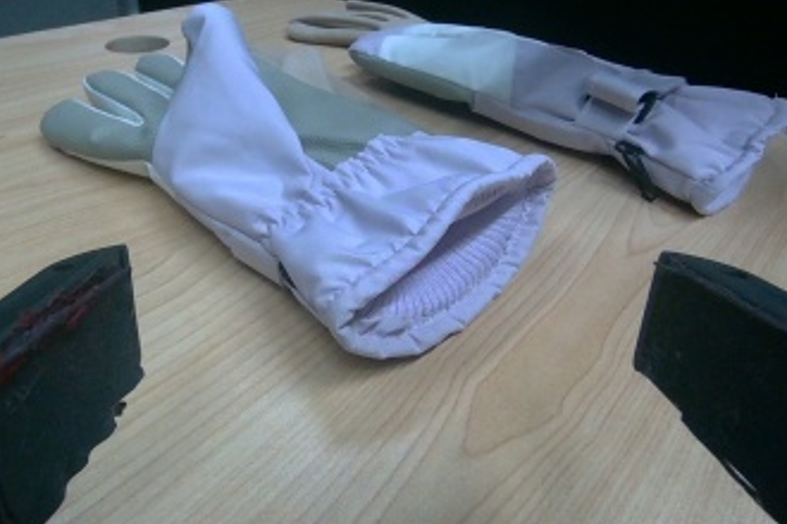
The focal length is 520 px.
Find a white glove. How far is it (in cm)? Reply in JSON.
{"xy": [685, 132], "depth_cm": 23.8}
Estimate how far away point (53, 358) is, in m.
0.07
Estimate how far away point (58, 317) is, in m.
0.07
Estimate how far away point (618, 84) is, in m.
0.25
